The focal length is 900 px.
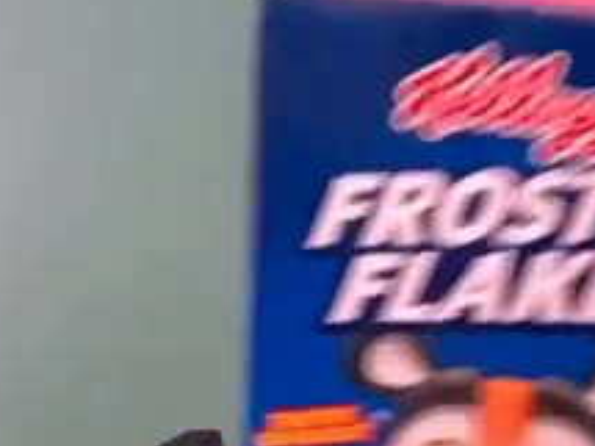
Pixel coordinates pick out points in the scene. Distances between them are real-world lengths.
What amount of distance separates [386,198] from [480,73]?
18 millimetres

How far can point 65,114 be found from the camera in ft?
0.55

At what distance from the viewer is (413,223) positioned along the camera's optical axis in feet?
0.35

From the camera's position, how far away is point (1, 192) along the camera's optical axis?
174 millimetres

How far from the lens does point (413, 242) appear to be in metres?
0.11

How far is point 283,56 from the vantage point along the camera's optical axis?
0.349ft

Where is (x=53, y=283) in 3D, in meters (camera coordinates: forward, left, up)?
(0.175, 0.044, -0.012)

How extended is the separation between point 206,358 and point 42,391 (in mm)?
35

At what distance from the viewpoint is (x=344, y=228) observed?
0.11 meters

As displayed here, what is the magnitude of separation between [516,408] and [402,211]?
1.13 inches

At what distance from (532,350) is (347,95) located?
0.124ft

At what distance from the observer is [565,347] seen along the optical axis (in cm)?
10.6

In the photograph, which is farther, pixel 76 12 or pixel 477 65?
pixel 76 12

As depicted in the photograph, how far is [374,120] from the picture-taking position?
0.11 m

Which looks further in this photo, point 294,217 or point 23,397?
point 23,397

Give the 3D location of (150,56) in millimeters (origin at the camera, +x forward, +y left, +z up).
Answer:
(161, 24, 28)

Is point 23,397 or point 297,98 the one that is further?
point 23,397

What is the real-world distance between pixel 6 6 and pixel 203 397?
7.6 cm

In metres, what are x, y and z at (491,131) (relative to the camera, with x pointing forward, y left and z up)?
(0.103, -0.023, 0.011)

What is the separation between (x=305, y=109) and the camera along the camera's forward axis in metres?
0.11
